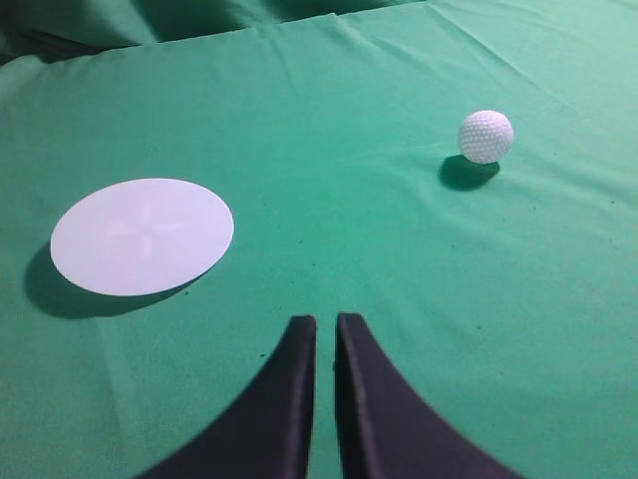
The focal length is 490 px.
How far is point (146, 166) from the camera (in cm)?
42.1
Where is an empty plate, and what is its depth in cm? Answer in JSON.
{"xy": [142, 235], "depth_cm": 34.1}
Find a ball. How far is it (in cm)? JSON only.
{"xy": [484, 136], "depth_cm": 35.6}
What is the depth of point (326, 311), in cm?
28.4
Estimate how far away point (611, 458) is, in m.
0.212
